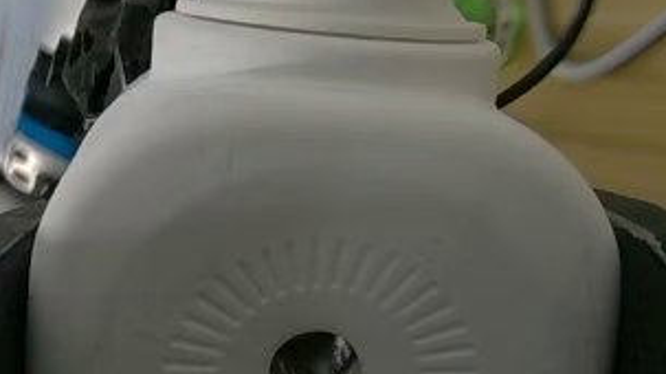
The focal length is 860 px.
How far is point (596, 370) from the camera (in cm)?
8.1
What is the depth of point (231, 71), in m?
0.08
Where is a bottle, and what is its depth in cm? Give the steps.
Position in the image: (326, 284)
Edges: (35, 254), (616, 287)
Span in the image = √((616 - 35)² + (287 - 254)²) = 582 px
Real span ≈ 5.4 cm
Distance = focal length · real span / span in the image = 860 · 5.4 / 582 = 8.0 cm
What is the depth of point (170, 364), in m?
0.08
